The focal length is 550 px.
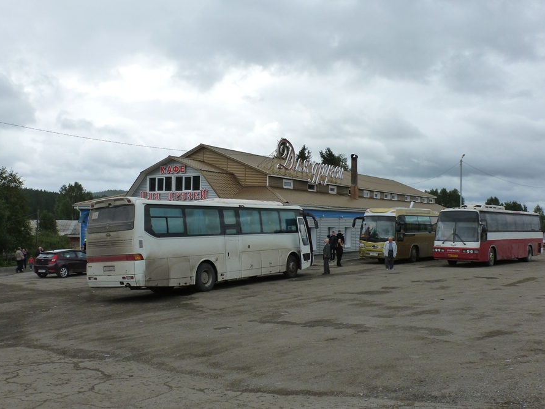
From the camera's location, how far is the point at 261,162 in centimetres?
4452

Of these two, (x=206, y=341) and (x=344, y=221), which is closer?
(x=206, y=341)

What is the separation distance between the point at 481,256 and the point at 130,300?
17.5 metres

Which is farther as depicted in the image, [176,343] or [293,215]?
[293,215]

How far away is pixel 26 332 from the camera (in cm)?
1193

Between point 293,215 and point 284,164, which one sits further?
point 284,164

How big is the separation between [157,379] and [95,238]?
10.5 metres

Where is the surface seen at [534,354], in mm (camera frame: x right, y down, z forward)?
(3905, 2226, 8126)

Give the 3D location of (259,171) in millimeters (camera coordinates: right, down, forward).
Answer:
(-931, -2402, 39892)

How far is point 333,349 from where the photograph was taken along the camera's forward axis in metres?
8.83

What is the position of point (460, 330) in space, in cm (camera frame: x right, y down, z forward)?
(350, 235, 1022)

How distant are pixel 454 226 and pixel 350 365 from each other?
70.1ft

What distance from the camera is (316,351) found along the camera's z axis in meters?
8.76

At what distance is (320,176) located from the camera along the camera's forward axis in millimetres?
45823

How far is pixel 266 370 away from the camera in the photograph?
306 inches

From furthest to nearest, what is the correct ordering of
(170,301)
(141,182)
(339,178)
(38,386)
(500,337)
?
(339,178), (141,182), (170,301), (500,337), (38,386)

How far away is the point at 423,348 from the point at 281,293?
9.27 m

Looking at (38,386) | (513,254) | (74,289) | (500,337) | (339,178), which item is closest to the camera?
(38,386)

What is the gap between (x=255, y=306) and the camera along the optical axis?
14601 mm

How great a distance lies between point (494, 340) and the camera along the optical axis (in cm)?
926

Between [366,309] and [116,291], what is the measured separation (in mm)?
10965

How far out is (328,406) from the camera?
6.04 m

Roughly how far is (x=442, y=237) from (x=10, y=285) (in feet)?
67.3
